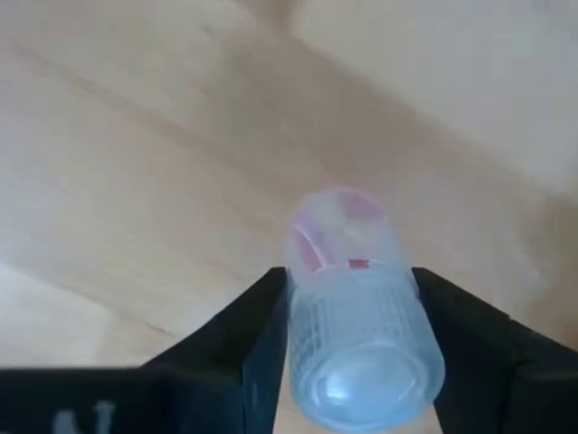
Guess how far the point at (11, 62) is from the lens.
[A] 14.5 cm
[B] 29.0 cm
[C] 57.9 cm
[A]
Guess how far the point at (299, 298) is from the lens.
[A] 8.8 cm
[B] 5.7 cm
[A]
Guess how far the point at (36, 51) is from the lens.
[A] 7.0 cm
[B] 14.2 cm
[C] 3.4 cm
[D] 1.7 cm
[B]
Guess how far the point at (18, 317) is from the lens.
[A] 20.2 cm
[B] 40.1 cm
[A]
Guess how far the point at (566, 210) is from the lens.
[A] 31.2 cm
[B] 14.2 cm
[B]
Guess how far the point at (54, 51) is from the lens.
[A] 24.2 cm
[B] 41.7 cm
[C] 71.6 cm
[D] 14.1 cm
[D]
